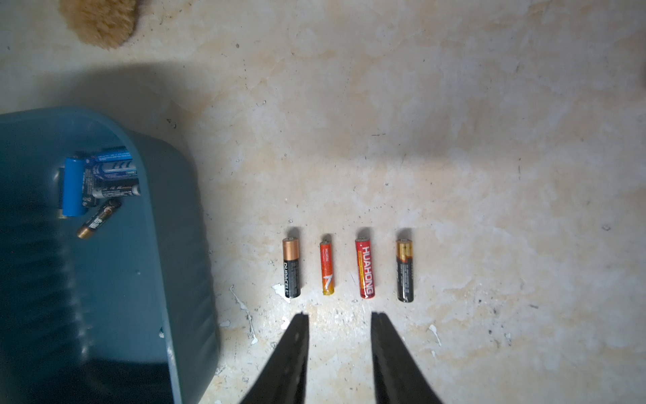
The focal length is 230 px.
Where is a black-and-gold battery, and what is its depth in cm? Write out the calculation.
Position in the image: (404, 270)
Edges: (404, 239), (405, 302)
Size in the image = √((405 - 404)² + (302 - 239)²) = 63 px
Real size ≈ 5.0 cm
Distance = focal length · real size / size in the image = 230 · 5.0 / 63 = 18.3 cm
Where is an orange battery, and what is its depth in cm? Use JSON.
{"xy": [326, 264], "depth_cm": 19.8}
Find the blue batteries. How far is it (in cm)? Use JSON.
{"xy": [108, 167], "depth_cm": 19.7}
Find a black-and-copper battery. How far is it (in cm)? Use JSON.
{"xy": [290, 267], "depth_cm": 19.6}
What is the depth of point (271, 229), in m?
0.208
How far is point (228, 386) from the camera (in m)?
0.220
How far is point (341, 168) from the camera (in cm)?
20.1
